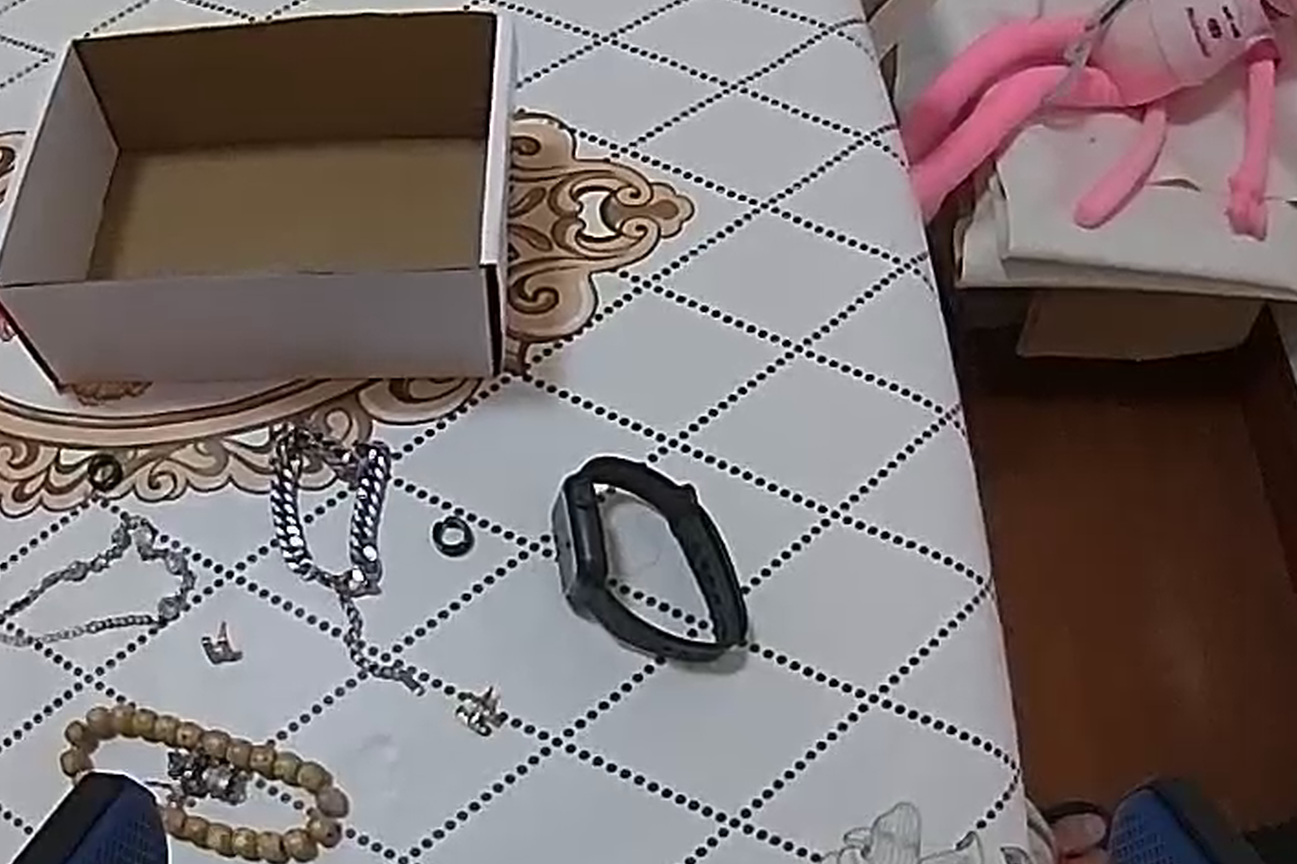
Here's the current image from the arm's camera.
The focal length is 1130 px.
[request] Suppose the pink plush toy gets flicked horizontally so it leaves the picture as soon as possible. Does it go left or right?
[reply] right
[request] Cropping away the half of the image with the pink plush toy, which half would be kept, right or left?
[reply] left
[request] In a re-render with exponential distance fog, which would show weaker contrast, the black watch or the pink plush toy?
[reply] the pink plush toy
[request] Where should a robot be, right or left of the cardboard box @ <276, 196>, to push it away from the side edge of the picture it's nearest?
[reply] left
[request] If a grayscale depth render shows close things white and distant things black, which would be blacker, the pink plush toy or the black watch?
[reply] the pink plush toy
[request] If this image were a map with north pointing up, which of the black watch or the pink plush toy would lie further north?
[reply] the pink plush toy
